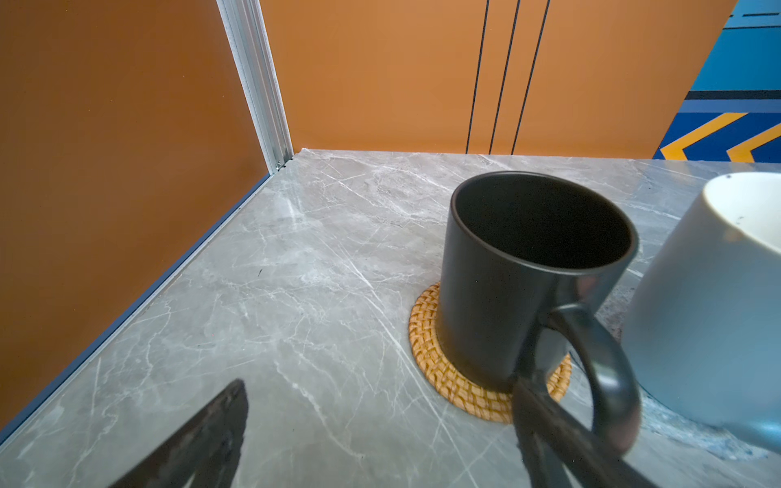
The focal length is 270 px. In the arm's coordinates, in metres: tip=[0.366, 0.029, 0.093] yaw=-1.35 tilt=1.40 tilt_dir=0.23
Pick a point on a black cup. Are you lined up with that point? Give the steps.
Black cup: at (541, 242)
Where the gripper would land if lowered straight down: (382, 478)
Offset right in the image ≈ 0.104 m
Offset up in the image ≈ 0.092 m
Image right, in the arm's axes = (cos(yaw), sin(yaw)) = (cos(-1.35), sin(-1.35)) = (0.219, -0.976)
Image up, in the arm's axes = (-sin(yaw), cos(yaw)) = (0.976, 0.219)
Move = offset right · image right + offset up · image up = 0.104 · (0.219, -0.976) + 0.092 · (0.976, 0.219) = (0.113, -0.081) m
Goal = tip + move = (0.366, 0.029) + (0.113, -0.081) = (0.479, -0.052) m
Distance to move = √(0.113² + (-0.081)²) = 0.139 m
Lined up (within 0.02 m)? 0.139 ≥ 0.02, so no
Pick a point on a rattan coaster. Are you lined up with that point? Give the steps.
Rattan coaster: at (486, 404)
Where the gripper would land if lowered straight down: (382, 478)
Offset right in the image ≈ 0.062 m
Offset up in the image ≈ 0.029 m
Image right, in the arm's axes = (cos(yaw), sin(yaw)) = (cos(-1.35), sin(-1.35)) = (0.219, -0.976)
Image up, in the arm's axes = (-sin(yaw), cos(yaw)) = (0.976, 0.219)
Move = offset right · image right + offset up · image up = 0.062 · (0.219, -0.976) + 0.029 · (0.976, 0.219) = (0.042, -0.054) m
Goal = tip + move = (0.366, 0.029) + (0.042, -0.054) = (0.408, -0.025) m
Distance to move = √(0.042² + (-0.054)²) = 0.068 m
Lined up (within 0.02 m)? 0.068 ≥ 0.02, so no
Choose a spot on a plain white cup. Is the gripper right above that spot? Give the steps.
Plain white cup: at (701, 343)
Where the gripper would land if lowered straight down: (382, 478)
Offset right in the image ≈ 0.147 m
Offset up in the image ≈ 0.026 m
Image right, in the arm's axes = (cos(yaw), sin(yaw)) = (cos(-1.35), sin(-1.35)) = (0.219, -0.976)
Image up, in the arm's axes = (-sin(yaw), cos(yaw)) = (0.976, 0.219)
Move = offset right · image right + offset up · image up = 0.147 · (0.219, -0.976) + 0.026 · (0.976, 0.219) = (0.058, -0.138) m
Goal = tip + move = (0.366, 0.029) + (0.058, -0.138) = (0.424, -0.109) m
Distance to move = √(0.058² + (-0.138)²) = 0.150 m
Lined up (within 0.02 m)? 0.150 ≥ 0.02, so no
